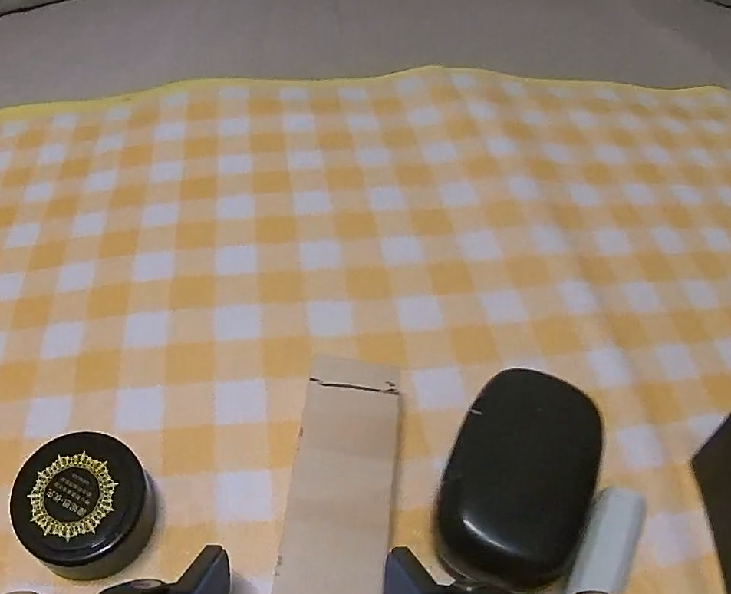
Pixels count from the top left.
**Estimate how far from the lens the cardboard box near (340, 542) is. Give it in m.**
About 0.165 m.

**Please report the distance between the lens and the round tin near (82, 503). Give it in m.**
About 0.159 m.

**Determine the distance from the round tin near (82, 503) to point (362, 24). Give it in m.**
About 0.468 m.

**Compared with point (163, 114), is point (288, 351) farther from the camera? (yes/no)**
No.

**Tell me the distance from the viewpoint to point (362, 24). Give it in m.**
About 0.489 m.

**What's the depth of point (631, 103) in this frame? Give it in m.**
About 0.399 m.

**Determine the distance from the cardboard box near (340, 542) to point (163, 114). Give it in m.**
About 0.300 m.

